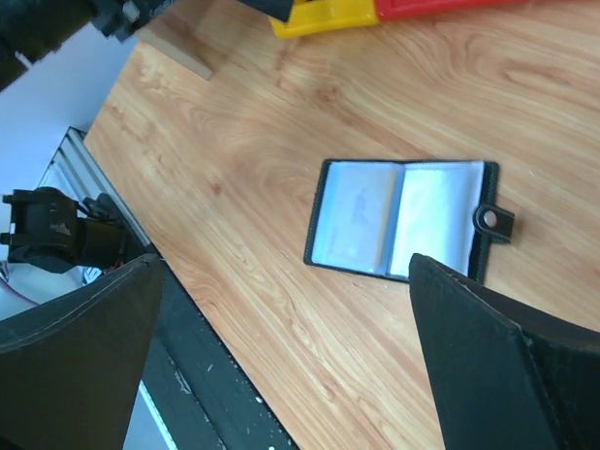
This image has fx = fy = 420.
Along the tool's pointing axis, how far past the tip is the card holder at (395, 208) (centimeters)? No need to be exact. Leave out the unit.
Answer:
15
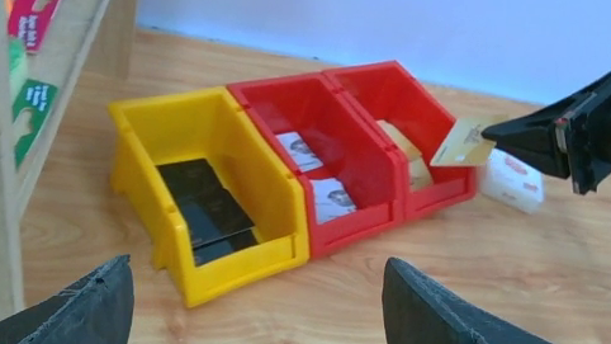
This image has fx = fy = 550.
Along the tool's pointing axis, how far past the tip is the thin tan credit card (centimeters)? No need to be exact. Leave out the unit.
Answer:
30
